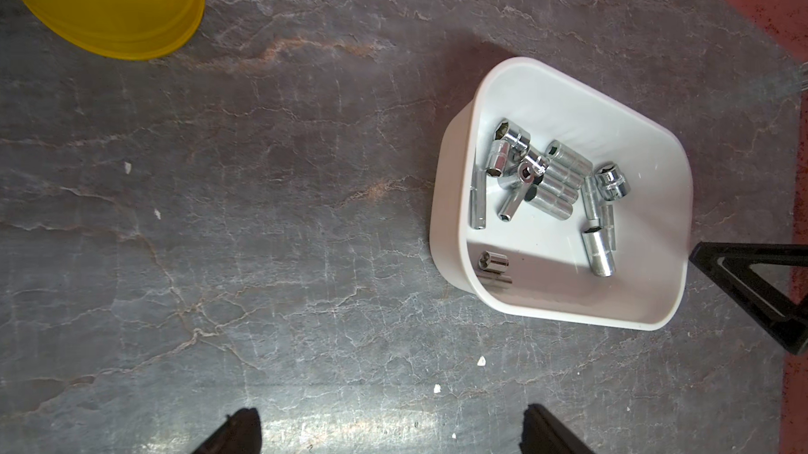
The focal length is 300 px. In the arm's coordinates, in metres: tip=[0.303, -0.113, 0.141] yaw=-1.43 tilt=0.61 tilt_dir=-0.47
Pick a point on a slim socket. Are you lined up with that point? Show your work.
Slim socket: pixel (559, 153)
Spot straight below the gripper: (323, 329)
Offset right in the picture ~ 0.220 m
Offset up in the picture ~ 0.143 m
Picture right, in the arm's axes = (cos(yaw), sin(yaw)) = (cos(-1.43), sin(-1.43)) = (0.140, -0.990)
Picture up, in the arm's axes = (-sin(yaw), cos(yaw)) = (0.990, 0.140)
Move = offset right * picture right + offset up * picture up = 0.220 * (0.140, -0.990) + 0.143 * (0.990, 0.140) = (0.172, -0.198) m
Goal = tip + move = (0.303, -0.113) + (0.172, -0.198) = (0.475, -0.311) m
Length of the move = sqrt(0.172**2 + (-0.198)**2) = 0.262 m
Lined up (within 0.02 m)? 0.262 >= 0.02, so no
